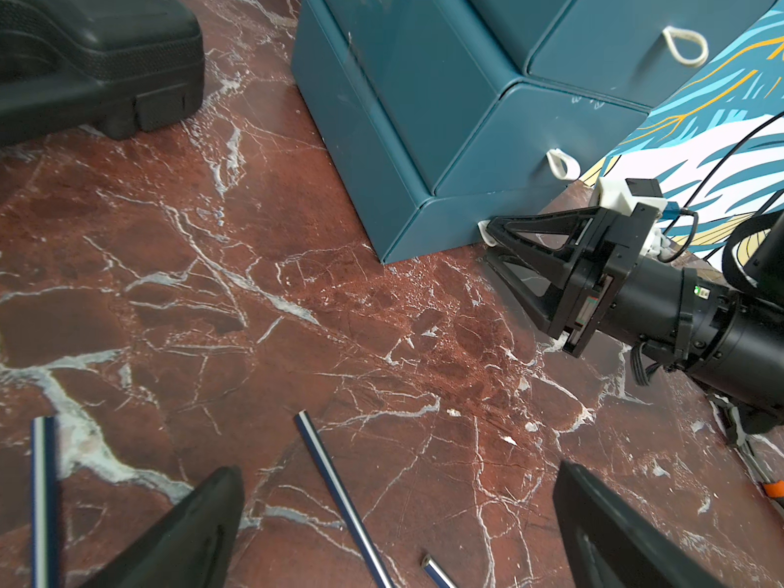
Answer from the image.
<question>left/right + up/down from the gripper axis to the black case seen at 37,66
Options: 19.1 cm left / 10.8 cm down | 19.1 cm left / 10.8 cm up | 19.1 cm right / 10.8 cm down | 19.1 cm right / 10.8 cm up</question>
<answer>19.1 cm left / 10.8 cm up</answer>
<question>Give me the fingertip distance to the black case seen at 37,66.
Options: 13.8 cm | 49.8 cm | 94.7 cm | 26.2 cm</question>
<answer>26.2 cm</answer>
